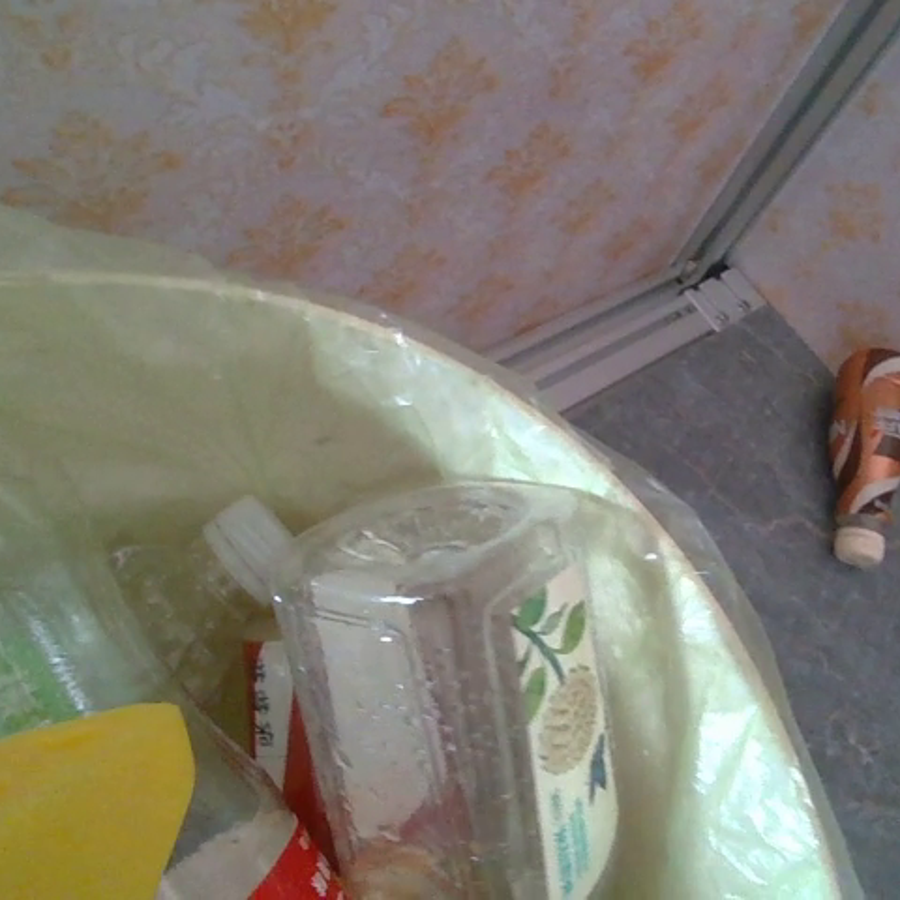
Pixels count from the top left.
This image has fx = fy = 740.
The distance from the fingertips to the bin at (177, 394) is 140 mm.
